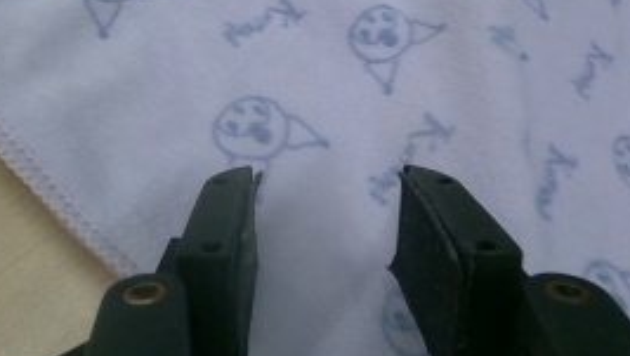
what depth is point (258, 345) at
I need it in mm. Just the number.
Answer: 94
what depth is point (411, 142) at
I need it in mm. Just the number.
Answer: 137
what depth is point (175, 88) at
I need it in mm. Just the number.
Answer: 118
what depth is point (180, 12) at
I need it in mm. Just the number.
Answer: 133
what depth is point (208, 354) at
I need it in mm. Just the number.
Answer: 74
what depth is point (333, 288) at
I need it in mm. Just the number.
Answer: 102
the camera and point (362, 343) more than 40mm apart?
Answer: Yes
